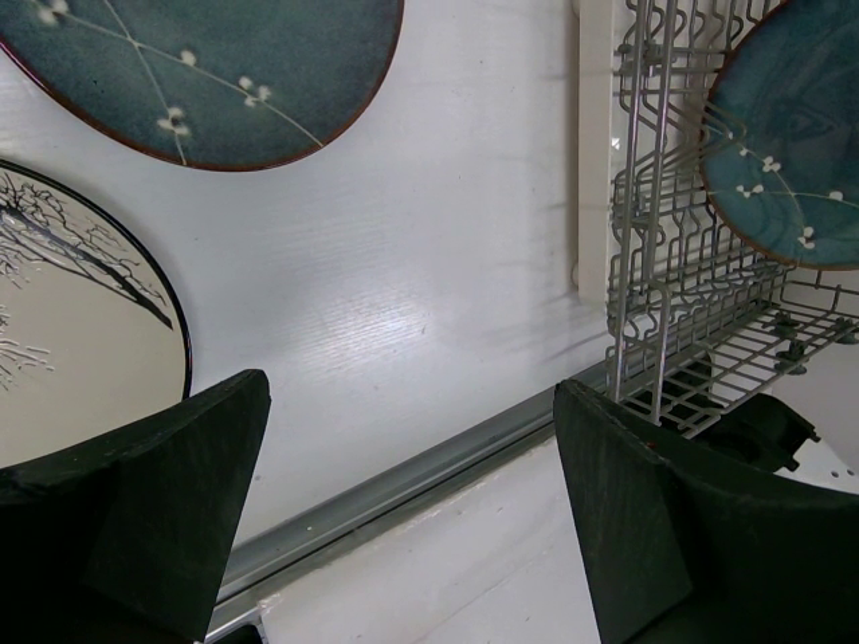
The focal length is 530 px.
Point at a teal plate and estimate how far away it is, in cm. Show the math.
Location: (201, 83)
Endpoints: (39, 85), (380, 85)
Span in the image = 380 - 39 = 341 px
True span ≈ 16.9 cm
Distance = focal length * true span / span in the image = 530 * 16.9 / 341 = 26.3 cm
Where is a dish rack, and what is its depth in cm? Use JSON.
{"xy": [714, 321], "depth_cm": 64.0}
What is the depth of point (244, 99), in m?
0.286
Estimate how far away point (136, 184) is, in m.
0.276
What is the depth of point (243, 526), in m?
0.369
